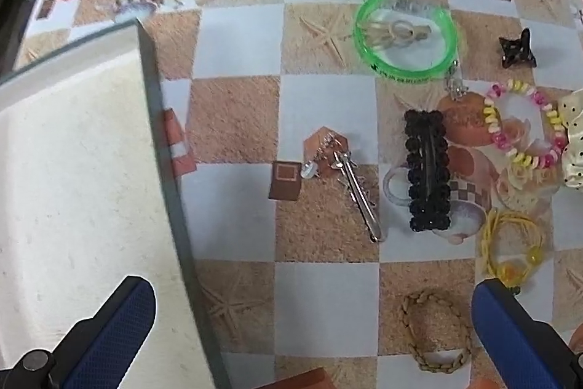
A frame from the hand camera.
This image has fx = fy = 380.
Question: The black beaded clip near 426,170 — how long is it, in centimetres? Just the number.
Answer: 8.1

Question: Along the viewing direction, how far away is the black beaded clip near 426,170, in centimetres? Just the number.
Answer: 23.9

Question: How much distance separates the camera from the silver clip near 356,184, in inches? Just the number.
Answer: 9.5

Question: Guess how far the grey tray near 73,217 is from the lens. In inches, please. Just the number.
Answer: 9.5

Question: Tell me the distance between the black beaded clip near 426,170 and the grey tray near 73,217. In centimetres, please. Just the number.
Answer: 25.3

